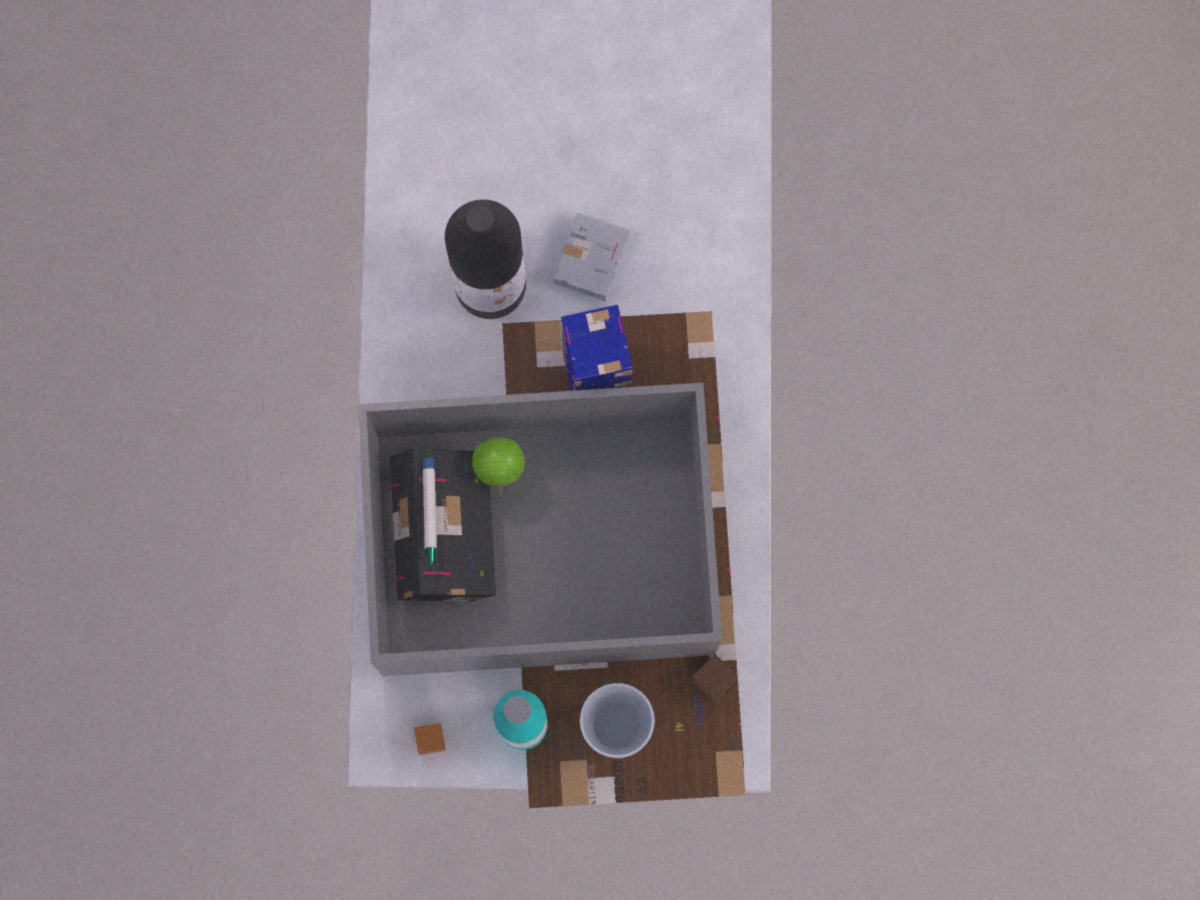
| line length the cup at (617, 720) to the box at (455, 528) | 0.3 meters |
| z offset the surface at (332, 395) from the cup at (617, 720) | 0.9 meters |
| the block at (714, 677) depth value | 3.1 meters |
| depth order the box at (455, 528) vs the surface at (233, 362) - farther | The surface at (233, 362) |
